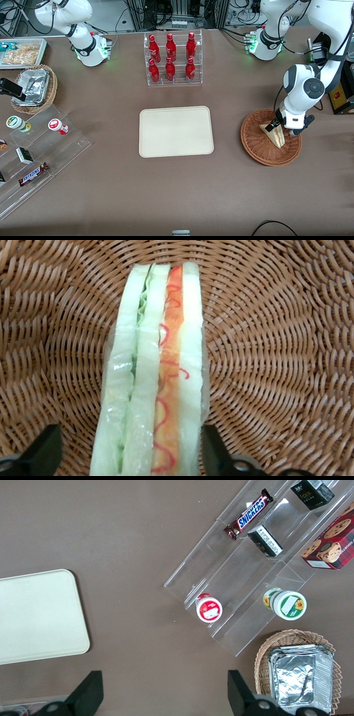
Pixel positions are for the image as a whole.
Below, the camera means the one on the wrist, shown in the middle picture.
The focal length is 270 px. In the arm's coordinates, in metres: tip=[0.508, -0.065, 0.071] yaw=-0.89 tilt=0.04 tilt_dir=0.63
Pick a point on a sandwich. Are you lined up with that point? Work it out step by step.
Sandwich: at (155, 384)
Spot straight below the gripper: (133, 432)
Offset right in the image ≈ 0.013 m
Offset up in the image ≈ 0.036 m
Image right, in the arm's axes = (cos(yaw), sin(yaw)) = (cos(-0.89), sin(-0.89)) = (0.629, -0.777)
Image up, in the arm's axes = (-sin(yaw), cos(yaw)) = (0.777, 0.629)
Move = offset right * image right + offset up * image up = 0.013 * (0.629, -0.777) + 0.036 * (0.777, 0.629) = (0.036, 0.013) m
Target = tip + move = (0.508, -0.065) + (0.036, 0.013) = (0.544, -0.052) m
Distance to move = sqrt(0.036^2 + 0.013^2) = 0.038 m
Lined up (within 0.02 m)? 0.038 >= 0.02, so no
